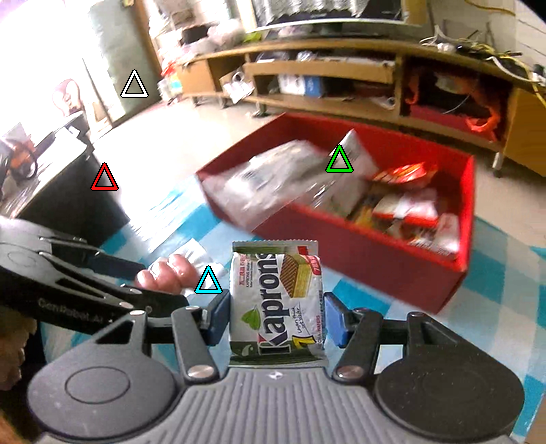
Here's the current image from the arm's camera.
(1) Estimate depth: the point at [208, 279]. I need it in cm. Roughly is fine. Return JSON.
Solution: {"value_cm": 19}
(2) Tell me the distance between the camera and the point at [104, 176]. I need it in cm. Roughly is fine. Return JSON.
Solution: {"value_cm": 129}
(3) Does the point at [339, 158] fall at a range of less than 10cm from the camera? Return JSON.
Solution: {"value": false}
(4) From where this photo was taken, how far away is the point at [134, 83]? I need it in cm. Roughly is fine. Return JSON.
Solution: {"value_cm": 207}
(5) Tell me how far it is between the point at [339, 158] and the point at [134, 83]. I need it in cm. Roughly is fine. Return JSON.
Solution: {"value_cm": 289}
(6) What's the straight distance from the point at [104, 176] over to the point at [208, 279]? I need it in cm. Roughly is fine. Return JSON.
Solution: {"value_cm": 155}
